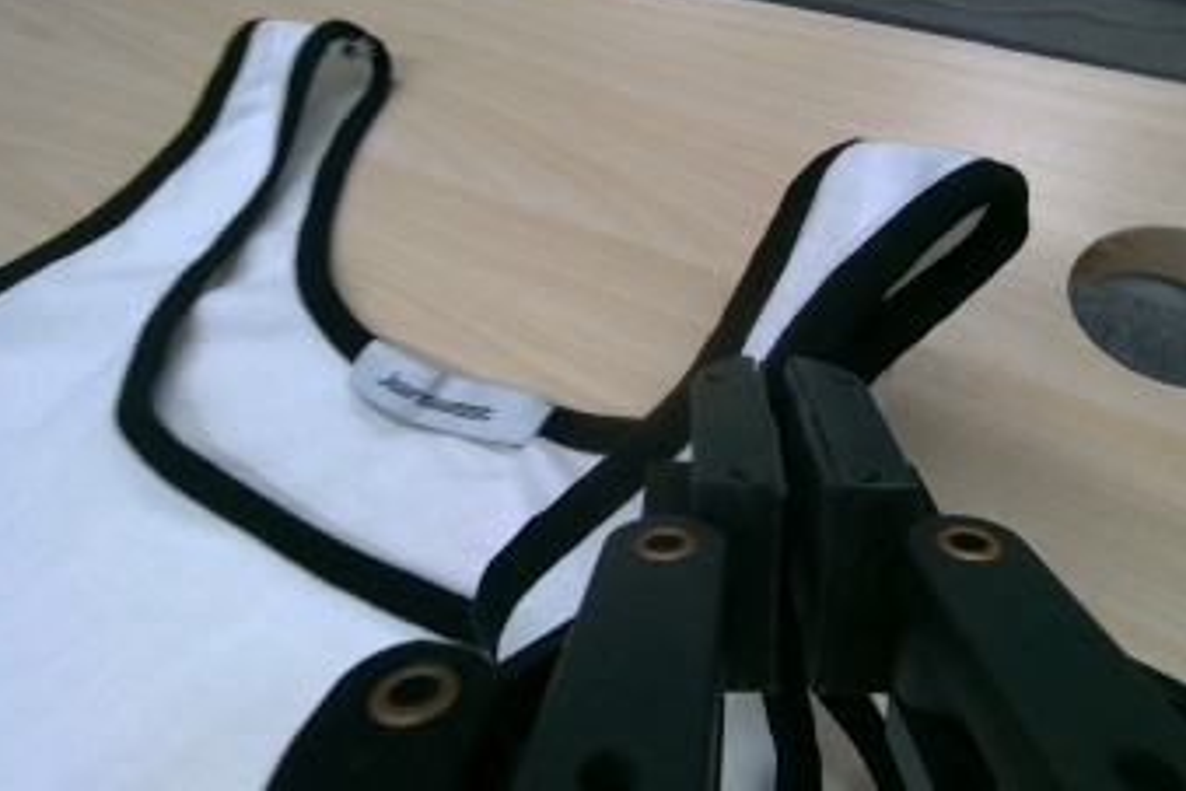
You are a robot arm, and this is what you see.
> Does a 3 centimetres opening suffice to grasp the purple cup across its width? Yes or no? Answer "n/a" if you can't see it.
n/a
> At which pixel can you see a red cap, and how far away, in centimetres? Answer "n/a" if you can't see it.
n/a
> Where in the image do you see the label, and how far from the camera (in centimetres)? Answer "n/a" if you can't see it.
446,397, 19 centimetres
